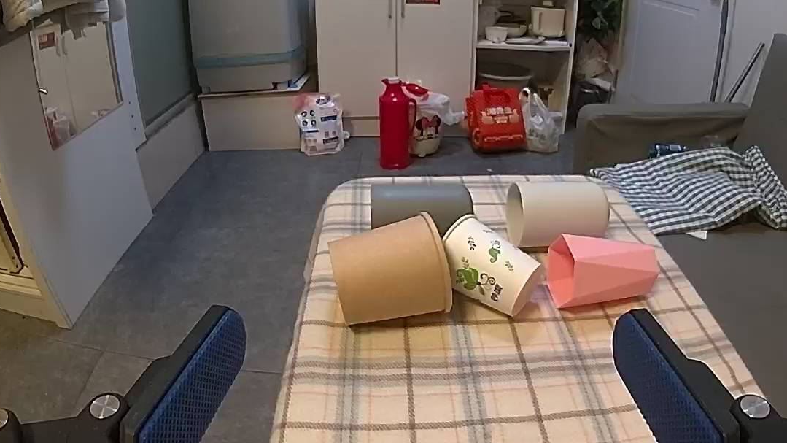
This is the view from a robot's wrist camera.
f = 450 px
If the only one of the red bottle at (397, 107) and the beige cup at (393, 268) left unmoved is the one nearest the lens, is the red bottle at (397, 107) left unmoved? no
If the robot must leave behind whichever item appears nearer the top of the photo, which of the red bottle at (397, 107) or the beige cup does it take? the beige cup
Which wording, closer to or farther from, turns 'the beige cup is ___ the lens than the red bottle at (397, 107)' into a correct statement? closer to
